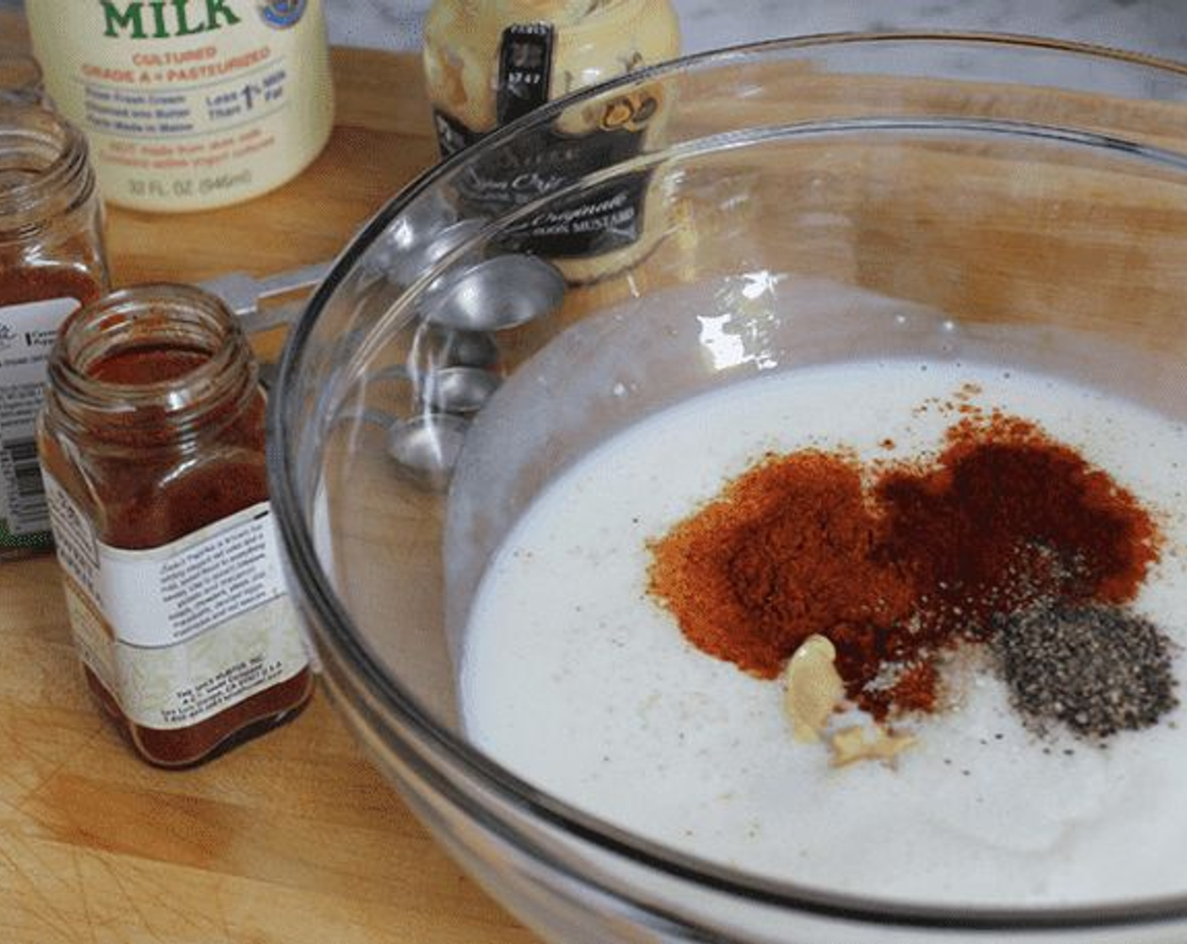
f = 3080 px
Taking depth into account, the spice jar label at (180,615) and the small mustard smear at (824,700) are 5 in apart.
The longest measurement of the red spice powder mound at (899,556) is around 4 in.
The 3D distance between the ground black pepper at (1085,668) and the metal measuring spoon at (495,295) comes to 7 in.
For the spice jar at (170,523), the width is 2 in.
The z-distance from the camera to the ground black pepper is 26 in.
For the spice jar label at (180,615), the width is 2 in.
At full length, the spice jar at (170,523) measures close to 4 in.
